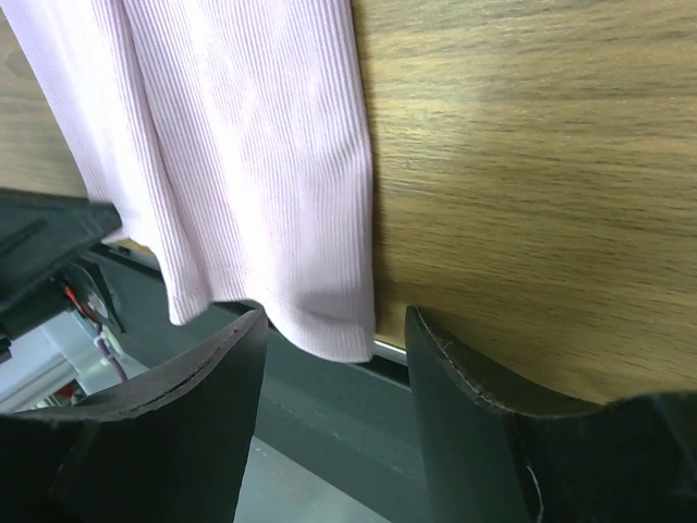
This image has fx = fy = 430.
[INFO] pixel (x=481, y=235) vs pixel (x=314, y=359) farther: Pixel (x=314, y=359).
[INFO] distance from camera to pixel (x=233, y=98): 14.2 cm.
[INFO] distant one of pixel (x=480, y=475), pixel (x=402, y=147): Pixel (x=402, y=147).
[INFO] deeper of pixel (x=258, y=283) and pixel (x=256, y=347): Pixel (x=258, y=283).
[INFO] dist pixel (x=256, y=347) to pixel (x=402, y=147): 7.3 cm.
